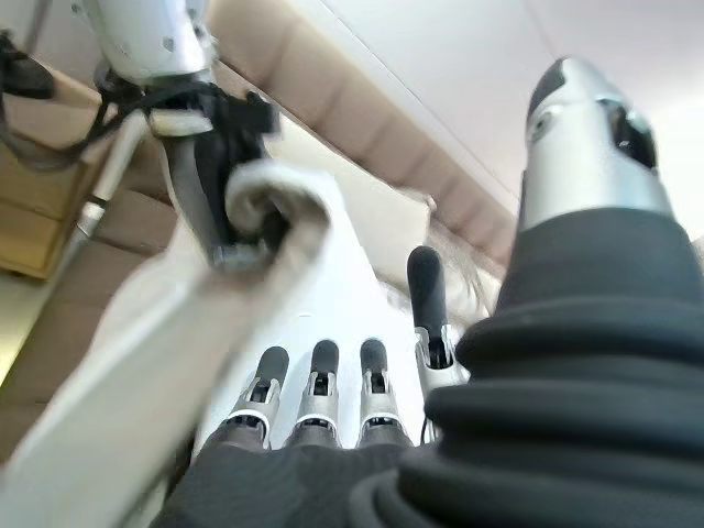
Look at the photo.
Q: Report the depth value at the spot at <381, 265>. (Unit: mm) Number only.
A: 1016
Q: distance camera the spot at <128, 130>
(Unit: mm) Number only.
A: 959
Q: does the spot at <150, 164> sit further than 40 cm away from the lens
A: yep
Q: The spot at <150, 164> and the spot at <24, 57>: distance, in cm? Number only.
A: 30.8
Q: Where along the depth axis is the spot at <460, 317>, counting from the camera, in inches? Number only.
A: 46.6
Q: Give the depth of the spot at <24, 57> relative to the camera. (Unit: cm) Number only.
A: 69.2
